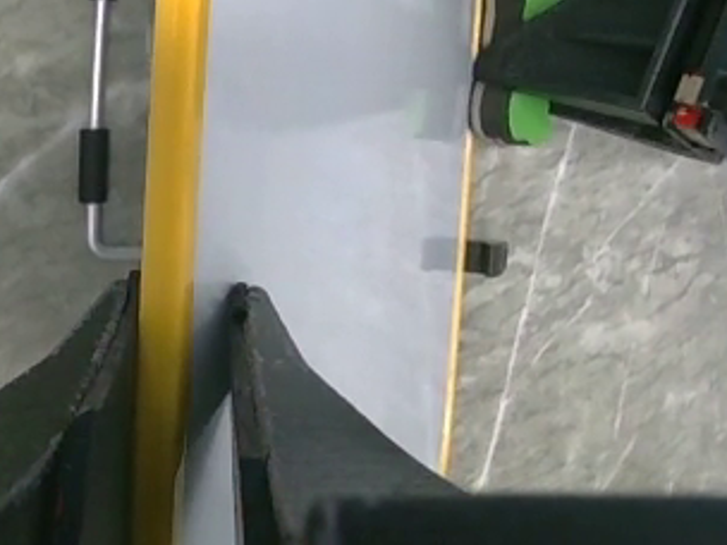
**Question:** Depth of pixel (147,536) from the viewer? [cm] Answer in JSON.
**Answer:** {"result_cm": 13.0}

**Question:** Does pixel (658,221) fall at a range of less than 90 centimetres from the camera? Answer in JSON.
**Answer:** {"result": true}

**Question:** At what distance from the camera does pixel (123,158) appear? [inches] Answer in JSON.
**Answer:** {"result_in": 12.9}

